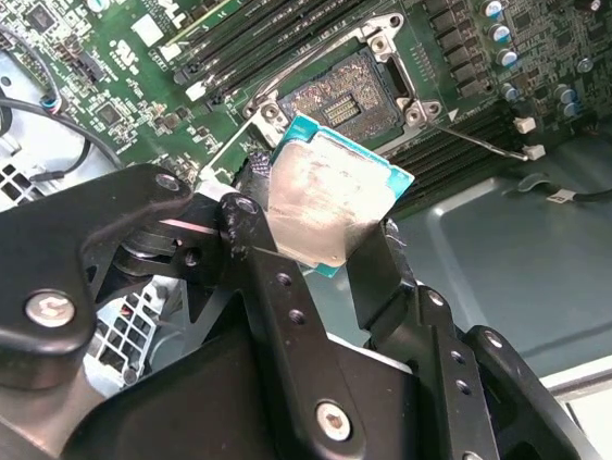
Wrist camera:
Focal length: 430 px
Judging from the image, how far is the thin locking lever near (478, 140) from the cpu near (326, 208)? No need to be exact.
17 centimeters

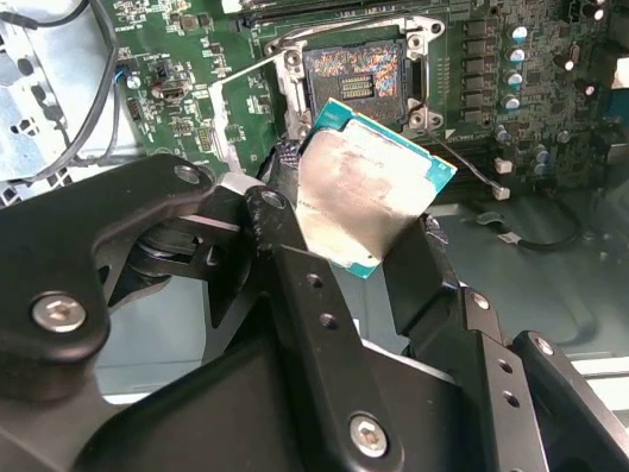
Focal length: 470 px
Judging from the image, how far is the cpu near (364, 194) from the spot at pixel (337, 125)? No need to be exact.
2 centimeters

